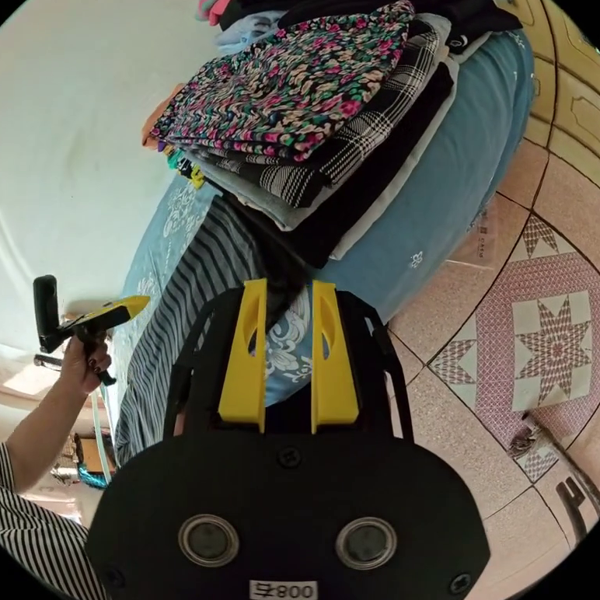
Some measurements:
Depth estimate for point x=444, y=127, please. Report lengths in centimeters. Point x=444, y=127 lies at roughly 19.2 centimeters from the camera.
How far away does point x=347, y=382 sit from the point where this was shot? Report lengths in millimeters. Measured from the camera, point x=347, y=382 is 70 millimeters away.
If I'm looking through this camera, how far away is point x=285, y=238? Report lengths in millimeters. Point x=285, y=238 lies at roughly 214 millimeters from the camera.
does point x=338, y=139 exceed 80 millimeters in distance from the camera yes
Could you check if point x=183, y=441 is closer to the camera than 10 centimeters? yes
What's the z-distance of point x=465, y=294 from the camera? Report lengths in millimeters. The estimated depth of point x=465, y=294 from the camera is 629 millimeters.
